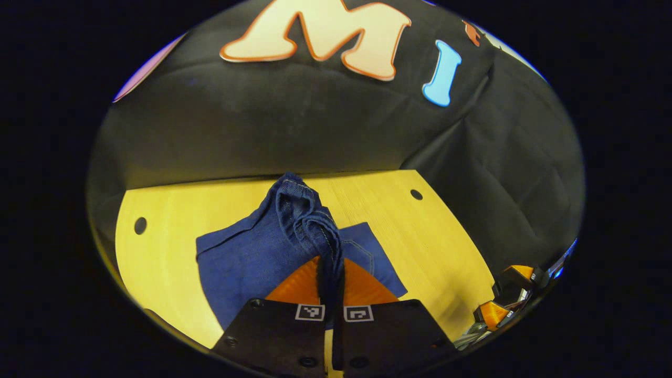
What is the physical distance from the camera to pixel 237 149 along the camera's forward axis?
0.29 meters

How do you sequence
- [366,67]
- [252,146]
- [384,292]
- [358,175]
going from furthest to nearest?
[358,175] → [252,146] → [366,67] → [384,292]

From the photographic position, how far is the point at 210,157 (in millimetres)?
282

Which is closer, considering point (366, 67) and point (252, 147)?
point (366, 67)

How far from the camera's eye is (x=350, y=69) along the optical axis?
0.656 feet

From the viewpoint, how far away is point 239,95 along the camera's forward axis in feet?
0.64

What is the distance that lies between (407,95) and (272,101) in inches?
10.13

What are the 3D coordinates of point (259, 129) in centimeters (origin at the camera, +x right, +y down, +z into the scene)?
(-14.3, -13.2, 27.3)

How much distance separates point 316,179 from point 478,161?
543 mm

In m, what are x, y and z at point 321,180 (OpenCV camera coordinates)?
(-0.040, -0.036, 0.453)

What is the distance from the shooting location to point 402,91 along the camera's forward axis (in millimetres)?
253

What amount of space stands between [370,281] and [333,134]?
0.31 meters

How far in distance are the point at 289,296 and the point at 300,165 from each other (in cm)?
35.0

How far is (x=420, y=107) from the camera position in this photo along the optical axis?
0.30 metres

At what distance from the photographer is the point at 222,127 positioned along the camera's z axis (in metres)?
0.23

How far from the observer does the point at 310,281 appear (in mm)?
101

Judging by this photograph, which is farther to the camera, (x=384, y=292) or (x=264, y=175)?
(x=264, y=175)
